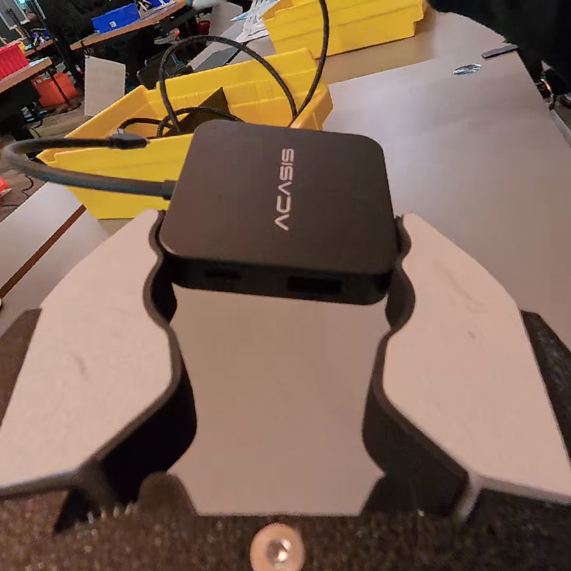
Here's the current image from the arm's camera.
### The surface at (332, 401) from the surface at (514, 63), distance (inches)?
Approximately 20.3 inches

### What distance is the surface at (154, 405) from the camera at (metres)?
Approximately 0.071 metres

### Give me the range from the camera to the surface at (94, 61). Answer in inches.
Approximately 122.6 inches

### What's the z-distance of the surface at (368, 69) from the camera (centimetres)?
Approximately 70.6 centimetres

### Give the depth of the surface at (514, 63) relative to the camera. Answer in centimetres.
Approximately 54.1 centimetres

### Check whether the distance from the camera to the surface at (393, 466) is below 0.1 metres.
Yes

